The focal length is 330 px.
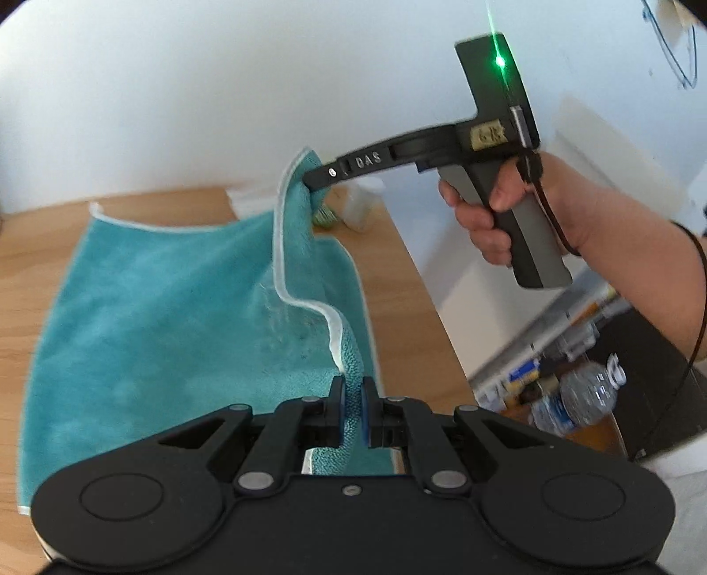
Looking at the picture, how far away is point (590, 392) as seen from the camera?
3.025ft

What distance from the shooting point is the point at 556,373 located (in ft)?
3.484

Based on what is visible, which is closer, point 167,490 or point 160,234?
point 167,490

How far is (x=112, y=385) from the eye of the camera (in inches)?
8.22

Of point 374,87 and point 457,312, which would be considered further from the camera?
point 457,312

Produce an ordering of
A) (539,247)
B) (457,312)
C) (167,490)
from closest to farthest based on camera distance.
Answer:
(167,490) < (539,247) < (457,312)

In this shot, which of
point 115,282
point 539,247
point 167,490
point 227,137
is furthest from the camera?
point 227,137

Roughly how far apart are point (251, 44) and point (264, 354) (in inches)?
12.90

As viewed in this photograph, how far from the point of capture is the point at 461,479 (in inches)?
2.22

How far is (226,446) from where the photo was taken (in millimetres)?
71

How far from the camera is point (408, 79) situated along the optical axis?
0.353m

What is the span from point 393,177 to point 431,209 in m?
0.112

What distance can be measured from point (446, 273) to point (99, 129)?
2.137 ft

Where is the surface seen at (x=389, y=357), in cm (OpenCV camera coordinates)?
(3.5, 5.3, 29.8)

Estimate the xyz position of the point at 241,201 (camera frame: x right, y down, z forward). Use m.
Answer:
(-0.144, -0.129, 0.402)

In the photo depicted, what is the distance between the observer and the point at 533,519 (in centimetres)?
4.2

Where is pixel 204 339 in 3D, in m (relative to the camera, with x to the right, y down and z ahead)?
(-0.126, 0.033, 0.263)

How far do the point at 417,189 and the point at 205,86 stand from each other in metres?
0.358

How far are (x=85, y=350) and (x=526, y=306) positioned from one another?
1.836 feet

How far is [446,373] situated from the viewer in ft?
0.995

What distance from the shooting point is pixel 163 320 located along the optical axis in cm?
25.9

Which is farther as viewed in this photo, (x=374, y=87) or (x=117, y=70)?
(x=374, y=87)

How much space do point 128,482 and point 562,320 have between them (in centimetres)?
56.9
